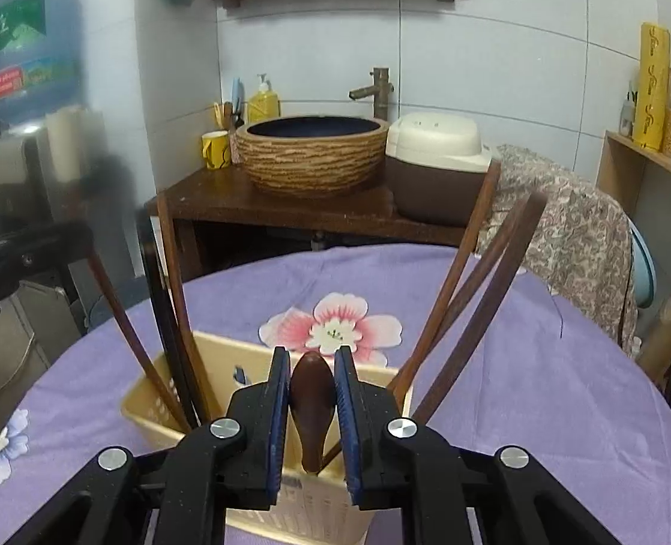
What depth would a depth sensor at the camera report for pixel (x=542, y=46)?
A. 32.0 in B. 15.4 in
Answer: A. 32.0 in
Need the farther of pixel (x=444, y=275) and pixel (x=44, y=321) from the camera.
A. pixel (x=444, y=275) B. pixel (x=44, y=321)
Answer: B. pixel (x=44, y=321)
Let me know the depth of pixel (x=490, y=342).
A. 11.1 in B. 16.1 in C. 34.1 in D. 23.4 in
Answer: B. 16.1 in
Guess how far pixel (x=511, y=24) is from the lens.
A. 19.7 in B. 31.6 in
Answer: B. 31.6 in
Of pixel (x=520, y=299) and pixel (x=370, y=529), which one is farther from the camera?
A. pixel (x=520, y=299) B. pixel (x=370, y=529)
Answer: A. pixel (x=520, y=299)
